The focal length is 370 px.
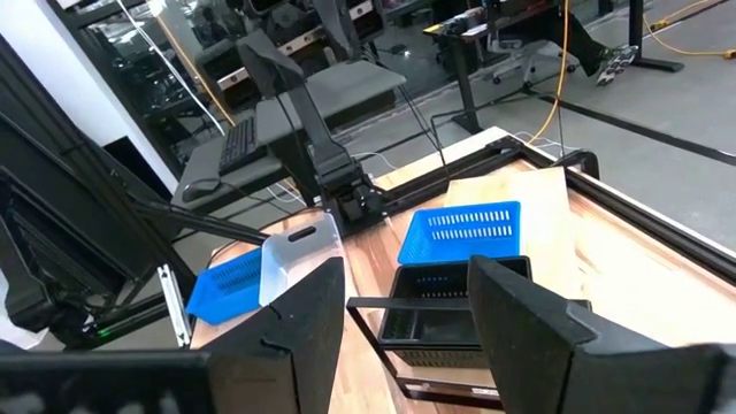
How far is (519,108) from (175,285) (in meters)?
2.97

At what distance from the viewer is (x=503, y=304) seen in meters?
0.08

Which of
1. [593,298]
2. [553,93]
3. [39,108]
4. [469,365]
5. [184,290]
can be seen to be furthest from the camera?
[553,93]

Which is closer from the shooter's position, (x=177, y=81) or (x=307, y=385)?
(x=307, y=385)

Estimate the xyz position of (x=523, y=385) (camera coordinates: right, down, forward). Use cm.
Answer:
(3.0, 3.6, 7.5)

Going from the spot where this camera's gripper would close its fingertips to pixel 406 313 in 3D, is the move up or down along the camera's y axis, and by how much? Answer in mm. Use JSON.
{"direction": "down", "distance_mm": 104}

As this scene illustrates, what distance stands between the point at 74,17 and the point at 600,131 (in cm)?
421.1

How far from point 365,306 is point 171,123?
400.3 cm

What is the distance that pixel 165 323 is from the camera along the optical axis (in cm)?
74.5

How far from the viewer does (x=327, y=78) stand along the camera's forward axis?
1396mm

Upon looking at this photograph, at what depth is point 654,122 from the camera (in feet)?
7.41

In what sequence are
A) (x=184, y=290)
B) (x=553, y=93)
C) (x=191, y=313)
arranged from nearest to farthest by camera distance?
(x=191, y=313) < (x=184, y=290) < (x=553, y=93)

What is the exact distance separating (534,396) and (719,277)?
0.52 metres

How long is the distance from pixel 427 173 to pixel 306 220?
299 millimetres

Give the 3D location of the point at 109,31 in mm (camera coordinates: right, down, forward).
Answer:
(-2356, -1550, 3257)

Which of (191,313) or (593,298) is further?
(191,313)

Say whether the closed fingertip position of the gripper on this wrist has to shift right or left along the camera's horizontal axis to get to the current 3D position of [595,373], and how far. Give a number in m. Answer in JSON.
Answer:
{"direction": "right", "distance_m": 0.022}

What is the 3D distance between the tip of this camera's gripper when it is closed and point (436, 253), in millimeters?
462

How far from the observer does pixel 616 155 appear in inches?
83.73

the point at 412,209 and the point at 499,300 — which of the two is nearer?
the point at 499,300

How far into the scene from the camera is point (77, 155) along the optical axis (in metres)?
0.58

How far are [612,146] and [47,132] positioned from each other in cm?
253.8

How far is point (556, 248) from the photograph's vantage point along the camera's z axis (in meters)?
0.50

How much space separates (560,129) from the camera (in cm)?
256.0

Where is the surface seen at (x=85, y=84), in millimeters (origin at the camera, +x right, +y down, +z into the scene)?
(-2344, -988, 2972)

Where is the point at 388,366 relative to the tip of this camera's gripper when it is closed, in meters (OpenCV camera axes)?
(0.002, 0.157, 0.303)

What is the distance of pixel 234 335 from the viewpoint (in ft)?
0.20
